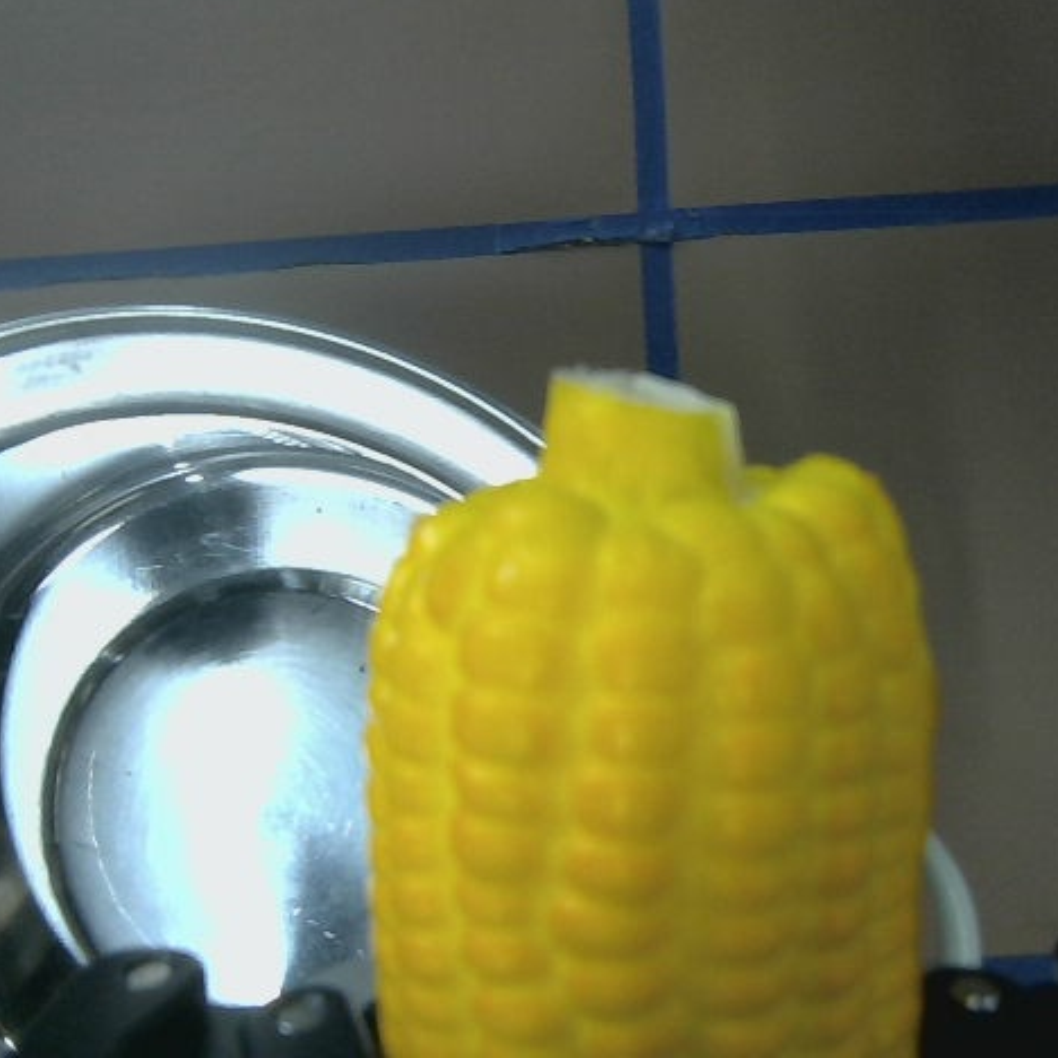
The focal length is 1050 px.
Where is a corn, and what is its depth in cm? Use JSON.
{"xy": [652, 695], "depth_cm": 10.0}
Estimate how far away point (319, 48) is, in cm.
33.0
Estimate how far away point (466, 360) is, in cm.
32.8
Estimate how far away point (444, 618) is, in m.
0.107
